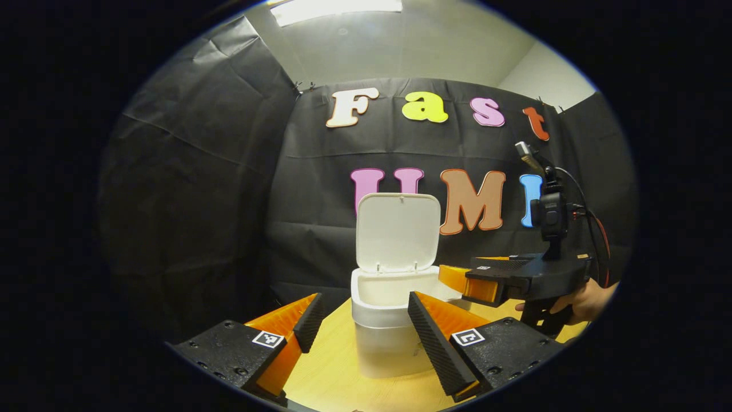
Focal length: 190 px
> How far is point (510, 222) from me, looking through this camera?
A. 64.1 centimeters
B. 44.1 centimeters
A
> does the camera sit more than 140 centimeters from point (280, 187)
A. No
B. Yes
A
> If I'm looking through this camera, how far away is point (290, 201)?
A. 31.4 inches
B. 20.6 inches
A
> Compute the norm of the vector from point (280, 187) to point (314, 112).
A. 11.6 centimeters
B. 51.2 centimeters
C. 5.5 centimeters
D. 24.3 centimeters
B
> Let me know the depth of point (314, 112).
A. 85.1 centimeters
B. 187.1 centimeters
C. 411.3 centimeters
A
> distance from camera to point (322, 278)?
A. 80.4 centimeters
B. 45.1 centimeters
A
